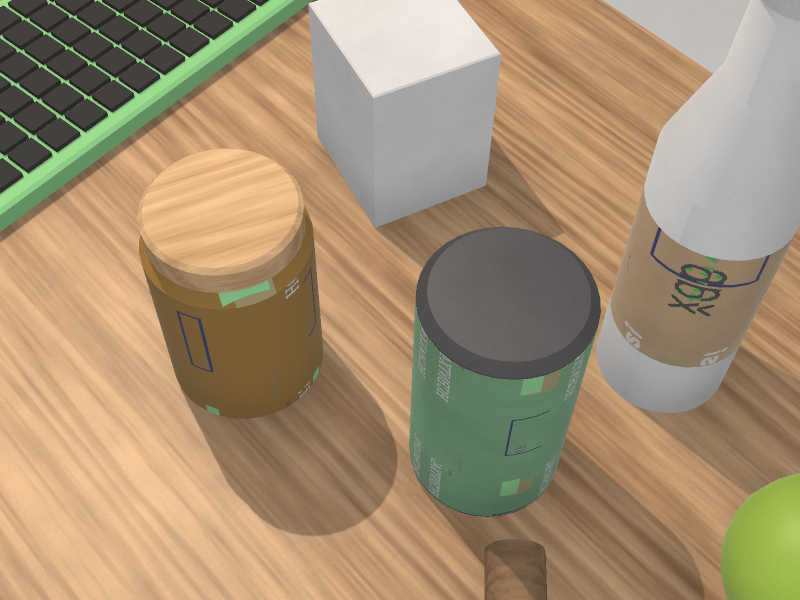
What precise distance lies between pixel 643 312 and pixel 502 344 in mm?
102

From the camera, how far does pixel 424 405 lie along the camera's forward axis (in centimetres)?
41.1

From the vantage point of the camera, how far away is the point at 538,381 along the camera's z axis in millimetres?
367

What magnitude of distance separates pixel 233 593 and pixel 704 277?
227 millimetres

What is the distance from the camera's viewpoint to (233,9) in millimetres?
622

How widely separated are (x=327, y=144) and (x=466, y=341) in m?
0.237

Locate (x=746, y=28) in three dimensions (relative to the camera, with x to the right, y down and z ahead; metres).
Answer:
(0.111, -0.087, 0.343)

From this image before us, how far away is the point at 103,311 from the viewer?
0.520m

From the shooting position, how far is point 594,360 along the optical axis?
507 millimetres

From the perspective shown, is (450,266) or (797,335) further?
(797,335)

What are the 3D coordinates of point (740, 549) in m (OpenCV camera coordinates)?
(0.128, 0.094, 0.403)

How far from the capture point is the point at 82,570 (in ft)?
1.458

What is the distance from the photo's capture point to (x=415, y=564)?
0.448 meters

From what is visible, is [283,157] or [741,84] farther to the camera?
[283,157]

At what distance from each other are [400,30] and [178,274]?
174 millimetres

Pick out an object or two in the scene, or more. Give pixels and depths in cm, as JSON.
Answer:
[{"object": "can", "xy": [497, 366], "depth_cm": 36.3}, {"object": "jar", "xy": [233, 280], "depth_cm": 40.0}]

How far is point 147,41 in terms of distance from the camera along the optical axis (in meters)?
0.606

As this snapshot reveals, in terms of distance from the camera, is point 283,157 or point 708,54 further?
point 708,54
